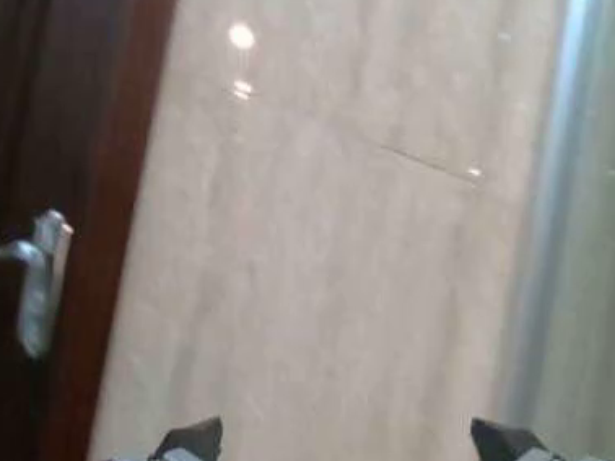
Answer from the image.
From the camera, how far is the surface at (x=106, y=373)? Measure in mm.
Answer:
629 millimeters
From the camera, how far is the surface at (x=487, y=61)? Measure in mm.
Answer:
716 millimeters
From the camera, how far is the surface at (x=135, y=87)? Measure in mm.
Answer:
636 millimeters
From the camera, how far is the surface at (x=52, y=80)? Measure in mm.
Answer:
726 millimeters
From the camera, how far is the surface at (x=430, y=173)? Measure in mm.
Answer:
700 millimeters
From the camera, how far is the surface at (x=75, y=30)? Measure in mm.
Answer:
729 millimeters
